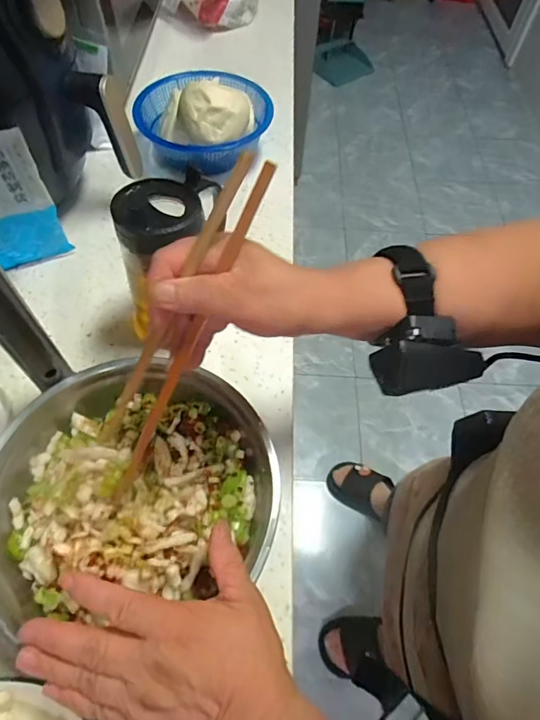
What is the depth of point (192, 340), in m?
0.293
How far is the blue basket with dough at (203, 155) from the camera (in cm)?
61.8
